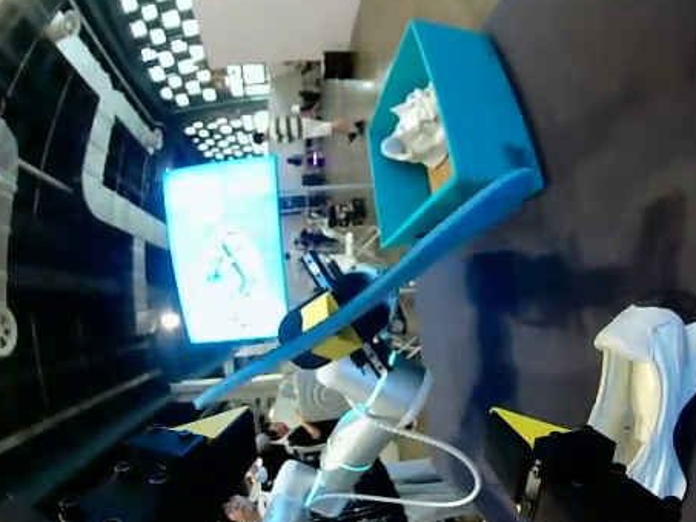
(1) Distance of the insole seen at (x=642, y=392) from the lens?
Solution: 7.3 in
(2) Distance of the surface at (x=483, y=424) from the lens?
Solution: 21.9 in
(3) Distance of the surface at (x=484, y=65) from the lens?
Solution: 15.7 in
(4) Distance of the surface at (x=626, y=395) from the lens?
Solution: 7.8 in
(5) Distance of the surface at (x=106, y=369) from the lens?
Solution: 154.4 in
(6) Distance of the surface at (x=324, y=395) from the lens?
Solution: 119.8 in
